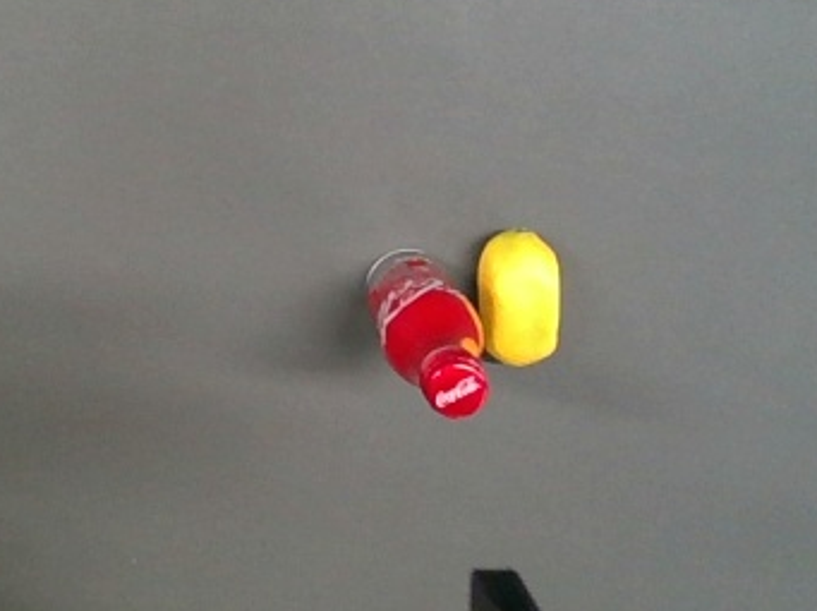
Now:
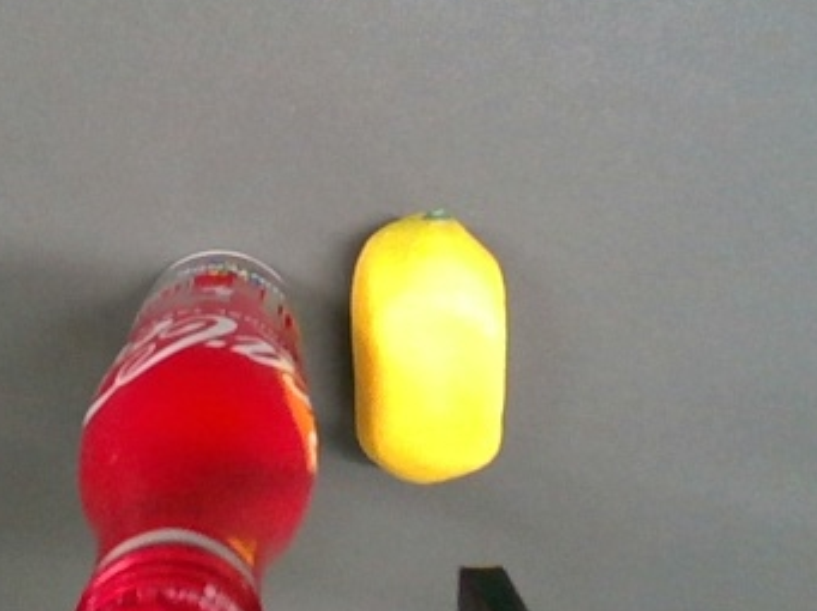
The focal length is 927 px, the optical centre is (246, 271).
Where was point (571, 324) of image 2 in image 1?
[594, 285]
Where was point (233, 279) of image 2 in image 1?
[424, 262]
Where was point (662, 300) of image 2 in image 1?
[642, 272]
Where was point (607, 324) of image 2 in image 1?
[613, 285]
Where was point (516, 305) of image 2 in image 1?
[564, 275]
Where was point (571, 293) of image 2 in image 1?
[593, 269]
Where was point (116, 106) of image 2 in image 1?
[356, 176]
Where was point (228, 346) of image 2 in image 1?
[442, 290]
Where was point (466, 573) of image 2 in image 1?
on the gripper
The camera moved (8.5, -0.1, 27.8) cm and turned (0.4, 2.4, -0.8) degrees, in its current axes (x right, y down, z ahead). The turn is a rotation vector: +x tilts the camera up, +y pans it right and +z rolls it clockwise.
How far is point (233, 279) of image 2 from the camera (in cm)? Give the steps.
Same point in image 1: (424, 262)
Lens distortion: small
Corrected for the turn = (424, 262) rotated by (-0.4, -2.4, 0.8) degrees = (384, 271)
Parallax in x = 384 − 233 = 151 px
Pixels from centre = 384 − 246 = 138 px
Depth = (focal length × move right − pixels from centre × move ahead) ÷ parallax = (927 × 8.5 − 138 × 27.8) ÷ 151 = (7879.5 − 3836.4) ÷ 151 = 4043.1 ÷ 151 = 26.8 cm
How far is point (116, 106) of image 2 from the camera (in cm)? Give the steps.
Same point in image 1: (356, 176)
Lens distortion: small
Corrected for the turn = (356, 176) rotated by (-0.4, -2.4, 0.8) degrees = (318, 184)
Parallax in x = 318 − 116 = 202 px
Pixels from centre = 318 − 246 = 72 px
Depth = (focal length × move right − pixels from centre × move ahead) ÷ parallax = (927 × 8.5 − 72 × 27.8) ÷ 202 = (7879.5 − 2001.6) ÷ 202 = 5877.9 ÷ 202 = 29.1 cm
